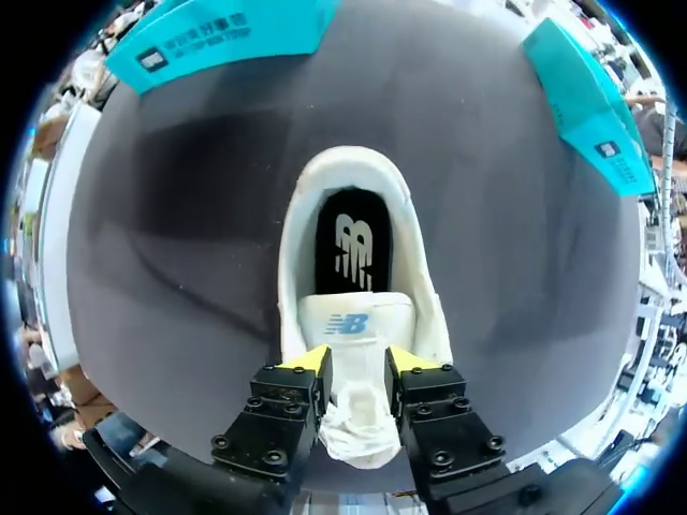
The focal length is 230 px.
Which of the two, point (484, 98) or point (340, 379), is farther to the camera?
point (484, 98)

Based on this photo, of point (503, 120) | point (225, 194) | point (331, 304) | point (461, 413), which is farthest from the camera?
point (503, 120)

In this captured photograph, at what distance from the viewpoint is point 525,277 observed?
22.8cm

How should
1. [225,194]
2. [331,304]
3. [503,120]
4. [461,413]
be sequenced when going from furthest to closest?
[503,120]
[225,194]
[331,304]
[461,413]

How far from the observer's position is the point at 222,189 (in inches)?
7.71

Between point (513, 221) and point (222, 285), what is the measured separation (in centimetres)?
33.4

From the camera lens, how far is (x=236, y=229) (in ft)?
0.654

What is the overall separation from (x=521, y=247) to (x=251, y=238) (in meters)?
0.304

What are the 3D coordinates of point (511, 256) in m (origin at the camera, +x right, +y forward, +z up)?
(0.180, 0.224, 0.008)

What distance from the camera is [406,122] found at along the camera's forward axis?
0.681 ft

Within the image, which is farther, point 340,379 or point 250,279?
point 250,279

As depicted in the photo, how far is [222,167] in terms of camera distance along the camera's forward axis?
19.4 centimetres

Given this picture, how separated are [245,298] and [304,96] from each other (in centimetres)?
22.9

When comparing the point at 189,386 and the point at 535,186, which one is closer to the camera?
the point at 189,386

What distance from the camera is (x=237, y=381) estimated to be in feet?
0.672

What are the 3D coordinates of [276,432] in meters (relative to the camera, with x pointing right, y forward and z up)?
(-0.026, 0.053, -0.053)

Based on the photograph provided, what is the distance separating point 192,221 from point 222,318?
110mm

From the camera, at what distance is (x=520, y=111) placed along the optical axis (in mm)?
219

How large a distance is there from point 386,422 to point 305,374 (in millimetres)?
88

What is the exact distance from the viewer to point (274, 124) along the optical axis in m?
0.197

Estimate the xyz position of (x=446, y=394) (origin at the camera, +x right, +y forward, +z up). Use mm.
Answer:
(33, 72, -50)

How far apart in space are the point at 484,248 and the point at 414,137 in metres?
0.141

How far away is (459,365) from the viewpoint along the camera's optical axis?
8.86 inches
